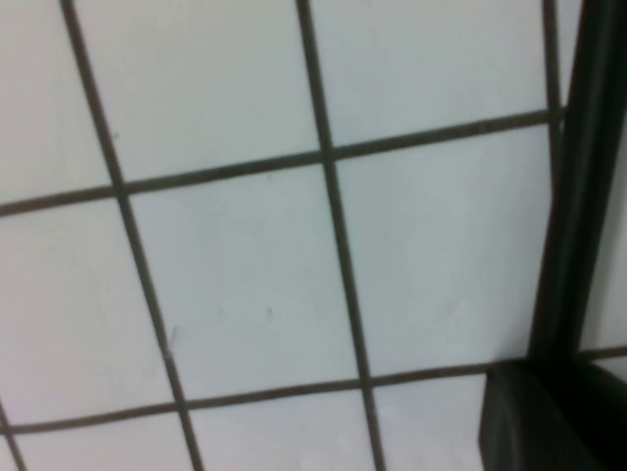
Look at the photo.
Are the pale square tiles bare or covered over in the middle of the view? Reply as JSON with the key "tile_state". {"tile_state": "bare"}
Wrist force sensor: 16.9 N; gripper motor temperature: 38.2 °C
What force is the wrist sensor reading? 16.9 N
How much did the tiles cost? The photo doesn't show what the tiles cost, so I can't tell.
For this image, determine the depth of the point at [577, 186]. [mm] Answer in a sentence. The point at [577, 186] lies at roughly 107 millimeters from the camera.
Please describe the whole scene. The view is mostly a surface of pale, whitish square tiles separated by dark grid lines that run at a slight tilt. A long black shape comes down the right side and meets a wider dark shape in the bottom right corner. A few small specks and marks show on the tiles.
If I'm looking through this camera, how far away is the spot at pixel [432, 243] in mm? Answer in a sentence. The range from the camera to the spot at pixel [432, 243] is 113 millimeters.
